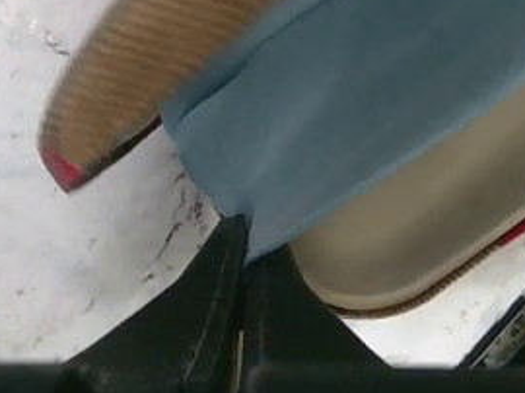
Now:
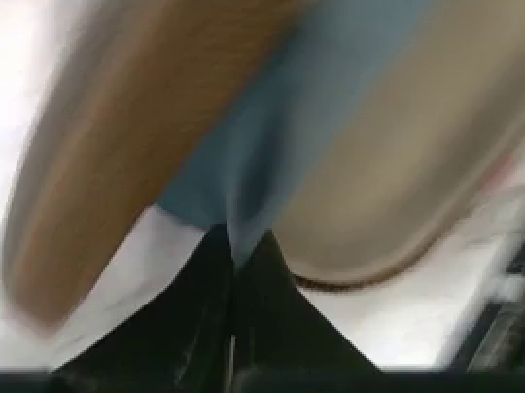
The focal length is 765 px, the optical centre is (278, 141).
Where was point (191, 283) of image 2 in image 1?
on the gripper
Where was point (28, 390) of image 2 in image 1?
on the gripper
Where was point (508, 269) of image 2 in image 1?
out of view
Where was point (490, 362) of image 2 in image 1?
[509, 352]
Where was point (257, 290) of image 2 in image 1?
on the gripper
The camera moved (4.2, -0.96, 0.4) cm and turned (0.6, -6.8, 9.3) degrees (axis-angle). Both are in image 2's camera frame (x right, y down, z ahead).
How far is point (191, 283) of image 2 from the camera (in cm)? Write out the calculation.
Match in image 1: it moves with the camera, so can't triangulate
Depth by eye ≈ 10.8 cm
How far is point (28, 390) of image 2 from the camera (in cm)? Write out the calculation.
Match in image 1: it moves with the camera, so can't triangulate
Depth by eye ≈ 3.3 cm
